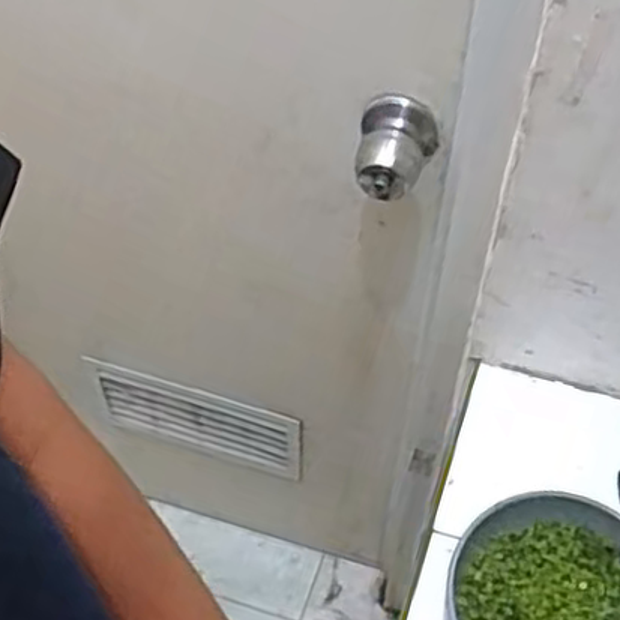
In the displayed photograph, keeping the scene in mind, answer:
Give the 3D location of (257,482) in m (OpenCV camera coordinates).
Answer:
(-0.079, 0.262, 1.397)

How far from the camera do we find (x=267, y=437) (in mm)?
1275

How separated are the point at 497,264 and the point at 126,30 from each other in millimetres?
370

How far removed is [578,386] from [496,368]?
0.075 m

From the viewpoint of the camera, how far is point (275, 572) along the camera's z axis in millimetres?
1530

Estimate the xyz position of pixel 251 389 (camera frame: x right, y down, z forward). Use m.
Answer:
(-0.074, 0.102, 1.184)

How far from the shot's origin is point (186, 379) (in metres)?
1.217

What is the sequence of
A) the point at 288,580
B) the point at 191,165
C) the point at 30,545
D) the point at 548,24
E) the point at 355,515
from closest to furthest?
the point at 30,545 → the point at 548,24 → the point at 191,165 → the point at 355,515 → the point at 288,580

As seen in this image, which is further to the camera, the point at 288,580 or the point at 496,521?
the point at 288,580

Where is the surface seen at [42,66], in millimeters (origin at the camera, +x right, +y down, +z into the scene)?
(-233, -212, 838)

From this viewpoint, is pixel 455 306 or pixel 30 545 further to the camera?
pixel 455 306

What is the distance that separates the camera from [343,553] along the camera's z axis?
1.502m

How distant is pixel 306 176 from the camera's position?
84.0 centimetres

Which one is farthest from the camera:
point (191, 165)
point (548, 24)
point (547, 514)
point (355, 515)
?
point (355, 515)

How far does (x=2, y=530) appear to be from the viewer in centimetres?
34.4

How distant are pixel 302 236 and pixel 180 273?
18.5cm

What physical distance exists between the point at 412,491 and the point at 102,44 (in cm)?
71.9

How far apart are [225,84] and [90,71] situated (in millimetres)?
125

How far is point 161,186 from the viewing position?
0.929 metres

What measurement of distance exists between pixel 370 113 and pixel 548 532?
1.186 ft

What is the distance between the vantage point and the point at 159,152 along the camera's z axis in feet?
2.905

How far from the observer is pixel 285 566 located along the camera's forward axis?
153.3 centimetres

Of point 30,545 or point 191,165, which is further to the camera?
point 191,165
